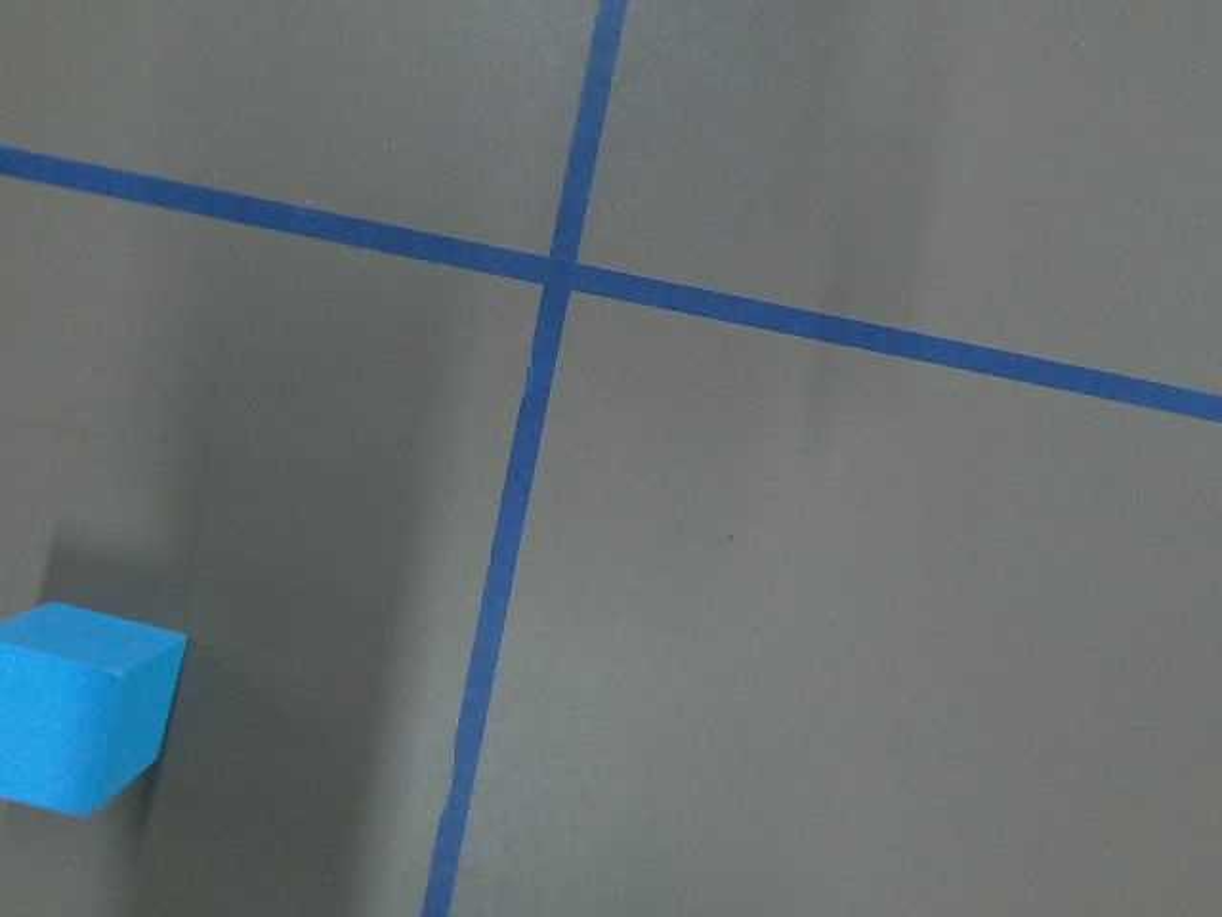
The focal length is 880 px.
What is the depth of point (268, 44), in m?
0.317
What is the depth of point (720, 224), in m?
0.331
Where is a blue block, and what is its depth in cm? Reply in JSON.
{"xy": [86, 677], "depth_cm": 27.4}
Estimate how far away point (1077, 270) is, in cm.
34.1
